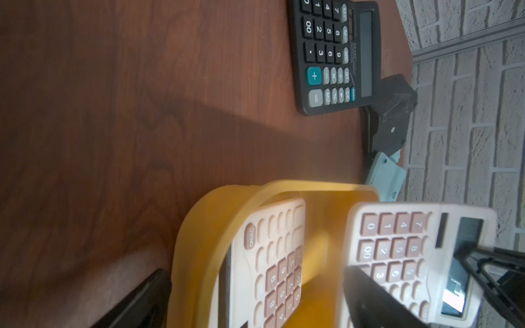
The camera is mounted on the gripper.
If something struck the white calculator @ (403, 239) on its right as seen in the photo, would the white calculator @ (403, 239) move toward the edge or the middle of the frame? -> the middle
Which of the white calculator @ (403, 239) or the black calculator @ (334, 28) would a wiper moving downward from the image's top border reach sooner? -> the black calculator
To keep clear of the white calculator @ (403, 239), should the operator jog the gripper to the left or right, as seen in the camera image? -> left
